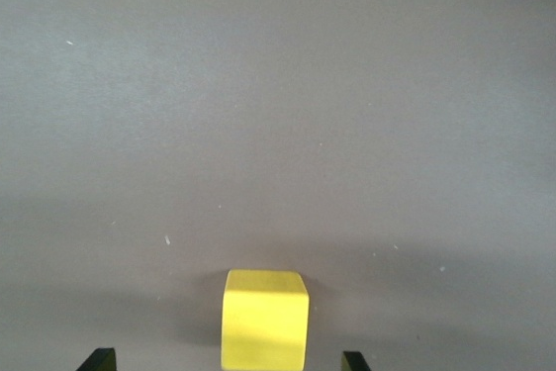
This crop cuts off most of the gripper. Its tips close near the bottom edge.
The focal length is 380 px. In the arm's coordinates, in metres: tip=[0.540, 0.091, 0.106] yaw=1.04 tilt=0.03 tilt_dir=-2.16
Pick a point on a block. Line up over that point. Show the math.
Block: pixel (265, 303)
Where the gripper would land: (241, 313)
Offset right in the picture ≈ 0.014 m
Offset up in the picture ≈ 0.005 m
Picture right, in the arm's axes = (cos(yaw), sin(yaw)) = (cos(1.04), sin(1.04)) = (0.506, 0.862)
Picture up, in the arm's axes = (-sin(yaw), cos(yaw)) = (-0.862, 0.506)
Move = offset right × picture right + offset up × picture up = 0.014 × (0.506, 0.862) + 0.005 × (-0.862, 0.506) = (0.003, 0.015) m
Goal = tip + move = (0.540, 0.091) + (0.003, 0.015) = (0.543, 0.106) m
Distance to move = √(0.003² + 0.015²) = 0.015 m
Lined up already (within 0.02 m)? 0.015 < 0.02, so yes
